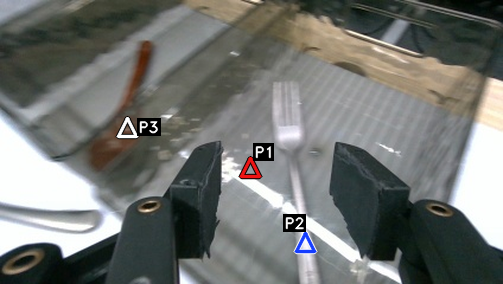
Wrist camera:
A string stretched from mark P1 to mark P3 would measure 10.0 centimeters.
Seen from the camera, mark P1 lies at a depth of 21.9 centimeters.
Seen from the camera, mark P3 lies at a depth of 17.1 centimeters.
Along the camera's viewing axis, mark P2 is 18.2 centimeters out.
